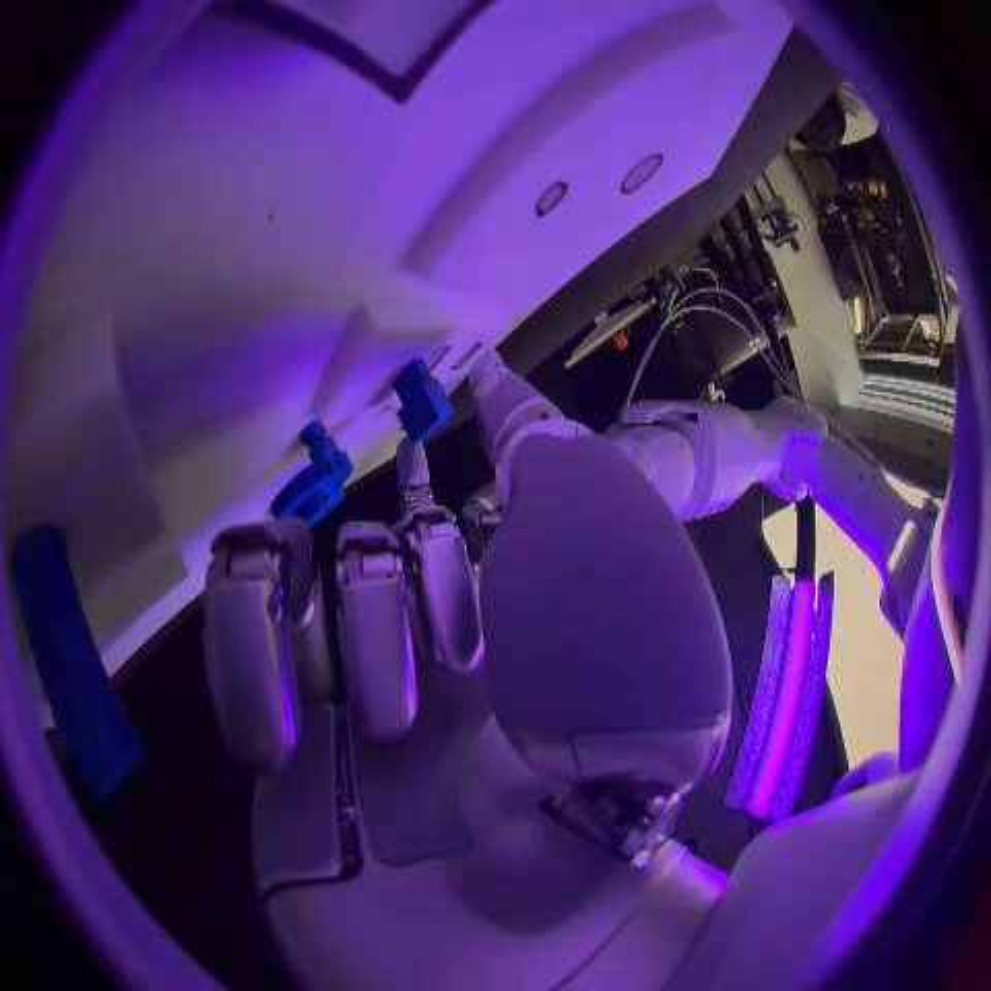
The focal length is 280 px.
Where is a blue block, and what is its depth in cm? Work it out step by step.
Position in the image: (424, 407)
Edges: (403, 368), (435, 431)
Size in pixels = sqrt((435 - 403)^2 + (431 - 368)^2) = 71 px
Physical size ≈ 3.0 cm
Depth = focal length * physical size / size in pixels = 280 * 3.0 / 71 = 11.8 cm
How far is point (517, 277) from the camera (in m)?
0.117
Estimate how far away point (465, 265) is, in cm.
8.1
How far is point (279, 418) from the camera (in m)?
0.087
